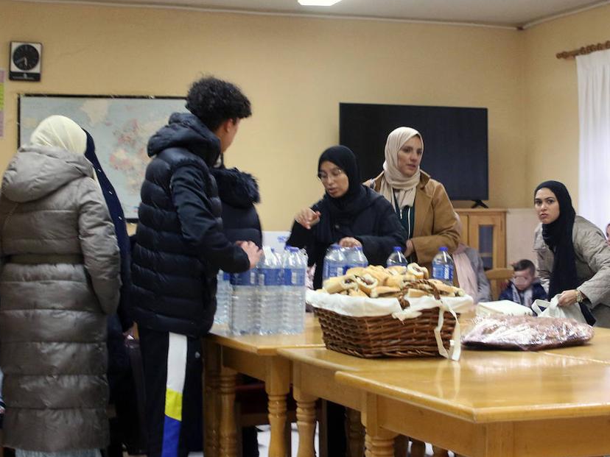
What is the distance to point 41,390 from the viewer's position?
372 centimetres

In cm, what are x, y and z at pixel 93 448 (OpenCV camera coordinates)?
(-77, 80, 379)

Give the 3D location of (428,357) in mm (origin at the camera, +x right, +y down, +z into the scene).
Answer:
(338, 354, 2841)

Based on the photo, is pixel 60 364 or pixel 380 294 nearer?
pixel 380 294

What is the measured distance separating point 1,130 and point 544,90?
404 centimetres

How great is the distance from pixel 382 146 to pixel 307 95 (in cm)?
68

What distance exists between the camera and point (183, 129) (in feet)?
11.9

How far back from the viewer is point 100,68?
740 cm

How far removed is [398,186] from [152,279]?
1882 millimetres

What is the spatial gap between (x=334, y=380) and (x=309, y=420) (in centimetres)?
37

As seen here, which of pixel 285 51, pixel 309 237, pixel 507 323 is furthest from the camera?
pixel 285 51

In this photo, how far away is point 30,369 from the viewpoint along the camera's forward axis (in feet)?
12.2

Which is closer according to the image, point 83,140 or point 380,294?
point 380,294

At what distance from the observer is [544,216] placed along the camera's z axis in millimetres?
5035

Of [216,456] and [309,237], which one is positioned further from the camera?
[309,237]

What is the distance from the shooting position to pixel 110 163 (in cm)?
740

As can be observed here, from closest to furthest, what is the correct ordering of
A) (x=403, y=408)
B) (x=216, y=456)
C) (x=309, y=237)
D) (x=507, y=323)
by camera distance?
(x=403, y=408) → (x=507, y=323) → (x=216, y=456) → (x=309, y=237)

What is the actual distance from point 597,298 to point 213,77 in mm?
2200

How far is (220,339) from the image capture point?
365 cm

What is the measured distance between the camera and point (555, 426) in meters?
2.13

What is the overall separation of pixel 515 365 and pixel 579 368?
0.16m

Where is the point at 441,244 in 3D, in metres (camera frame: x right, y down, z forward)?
(0.65, 0.08, 4.93)

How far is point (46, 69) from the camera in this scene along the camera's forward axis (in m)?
7.30
